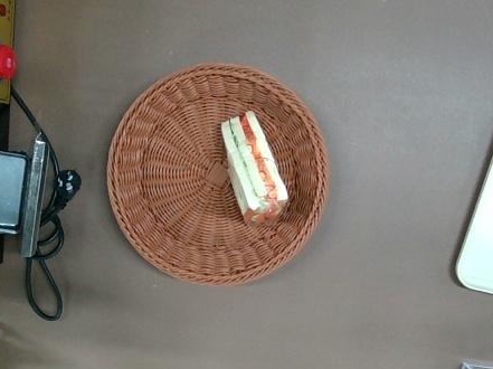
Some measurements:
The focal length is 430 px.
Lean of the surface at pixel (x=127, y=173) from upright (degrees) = 40
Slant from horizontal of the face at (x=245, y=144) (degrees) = 43
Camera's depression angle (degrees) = 86
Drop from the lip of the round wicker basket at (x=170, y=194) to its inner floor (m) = 0.04
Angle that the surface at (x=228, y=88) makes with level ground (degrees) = 41
